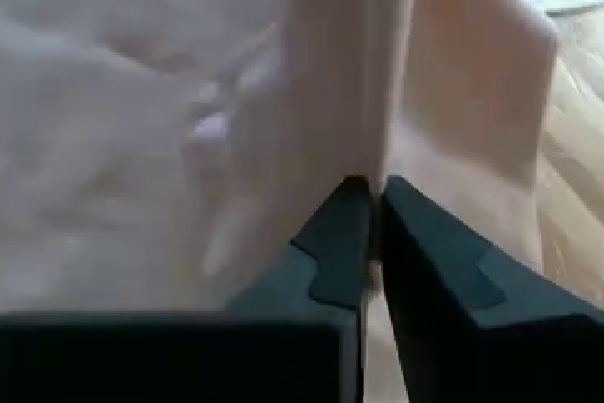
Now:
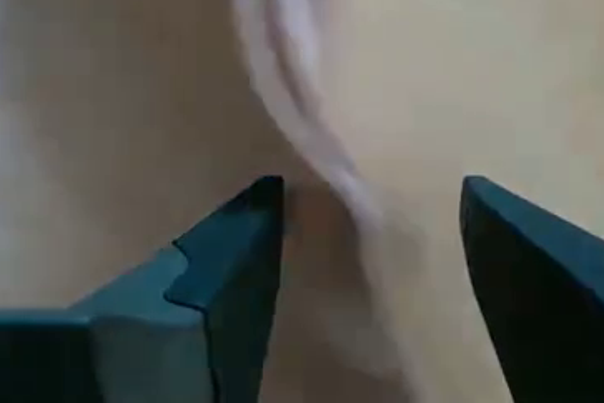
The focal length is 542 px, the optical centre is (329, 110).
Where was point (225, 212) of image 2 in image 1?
on the gripper
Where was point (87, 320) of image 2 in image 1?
on the gripper
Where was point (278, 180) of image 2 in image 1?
on the gripper
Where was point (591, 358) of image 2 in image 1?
on the gripper
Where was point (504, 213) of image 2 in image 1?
on the gripper
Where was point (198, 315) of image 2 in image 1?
on the gripper
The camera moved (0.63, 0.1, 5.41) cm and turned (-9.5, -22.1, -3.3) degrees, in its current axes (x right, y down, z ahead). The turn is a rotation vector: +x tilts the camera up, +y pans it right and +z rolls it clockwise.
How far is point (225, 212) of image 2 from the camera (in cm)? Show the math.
In image 1: it moves with the camera, so can't triangulate
Estimated depth: about 8.6 cm
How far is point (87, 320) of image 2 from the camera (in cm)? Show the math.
In image 1: it moves with the camera, so can't triangulate
Estimated depth: about 3.5 cm
